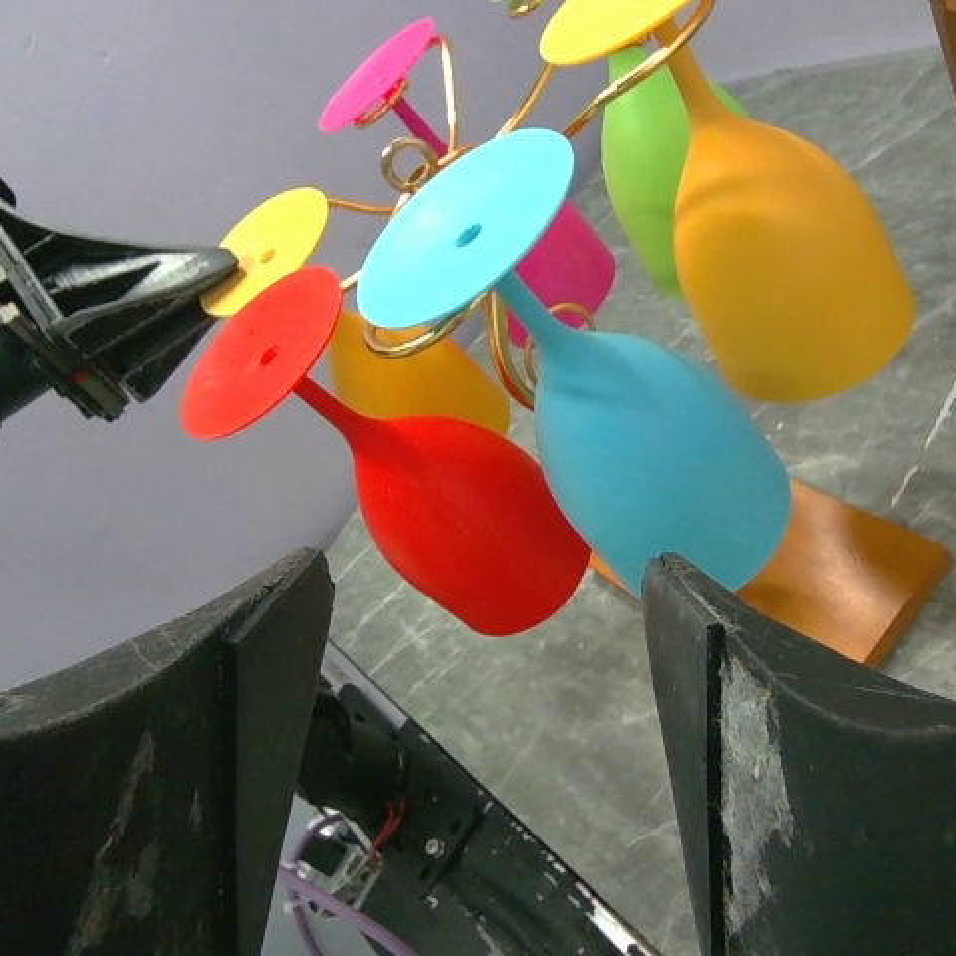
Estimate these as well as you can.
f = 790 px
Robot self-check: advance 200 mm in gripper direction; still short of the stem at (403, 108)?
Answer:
yes
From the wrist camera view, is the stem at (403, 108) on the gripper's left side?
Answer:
yes
